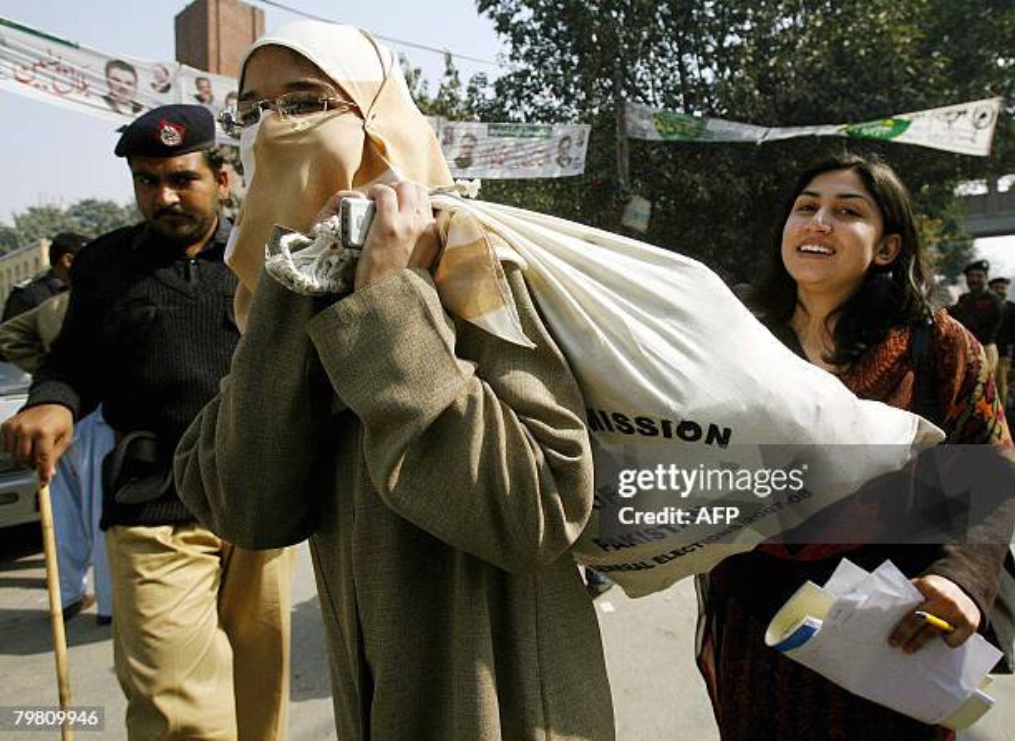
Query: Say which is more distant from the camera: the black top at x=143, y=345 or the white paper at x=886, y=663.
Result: the black top
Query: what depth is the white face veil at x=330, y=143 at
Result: 4.4 feet
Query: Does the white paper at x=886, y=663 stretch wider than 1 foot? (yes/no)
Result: no
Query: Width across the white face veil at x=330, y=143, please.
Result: 0.9 feet
